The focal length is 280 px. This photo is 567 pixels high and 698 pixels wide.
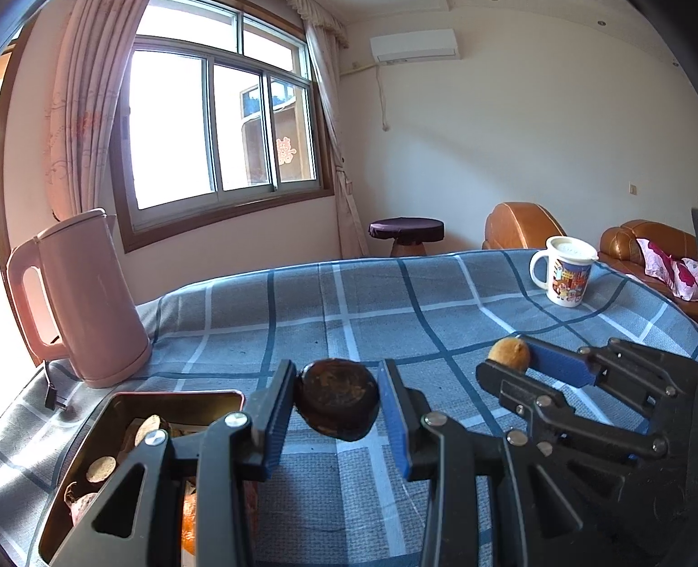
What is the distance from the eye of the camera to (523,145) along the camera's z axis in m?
1.865

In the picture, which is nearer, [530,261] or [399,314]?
[399,314]

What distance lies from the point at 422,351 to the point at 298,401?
232 mm

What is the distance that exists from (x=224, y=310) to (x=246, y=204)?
3.986 ft

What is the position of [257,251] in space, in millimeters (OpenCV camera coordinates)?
(-536, -194, 1560)

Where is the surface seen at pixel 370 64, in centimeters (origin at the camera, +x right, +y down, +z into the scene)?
(23.1, -209.4, 203.3)

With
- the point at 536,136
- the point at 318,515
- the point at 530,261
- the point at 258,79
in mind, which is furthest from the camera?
the point at 536,136

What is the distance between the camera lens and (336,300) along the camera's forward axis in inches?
15.86

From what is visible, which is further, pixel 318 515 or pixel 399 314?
pixel 399 314

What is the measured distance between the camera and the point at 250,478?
0.200 ft

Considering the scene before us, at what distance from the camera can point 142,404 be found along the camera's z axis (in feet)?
0.617

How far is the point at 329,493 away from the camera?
15.1 centimetres

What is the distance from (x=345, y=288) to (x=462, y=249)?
232.2cm

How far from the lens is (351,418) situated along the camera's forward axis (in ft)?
0.332

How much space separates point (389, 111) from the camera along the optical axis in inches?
86.49

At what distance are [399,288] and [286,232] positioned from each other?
1.522m

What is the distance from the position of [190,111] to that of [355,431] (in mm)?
1616

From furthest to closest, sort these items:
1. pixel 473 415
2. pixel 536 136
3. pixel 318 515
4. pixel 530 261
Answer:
pixel 536 136 > pixel 530 261 > pixel 473 415 > pixel 318 515

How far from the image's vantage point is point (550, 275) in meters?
0.379

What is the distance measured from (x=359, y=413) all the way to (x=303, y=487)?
0.113 meters

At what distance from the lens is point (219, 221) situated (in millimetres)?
1278

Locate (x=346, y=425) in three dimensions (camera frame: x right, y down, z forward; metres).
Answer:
(0.000, 0.057, 0.101)

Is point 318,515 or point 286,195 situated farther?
point 286,195
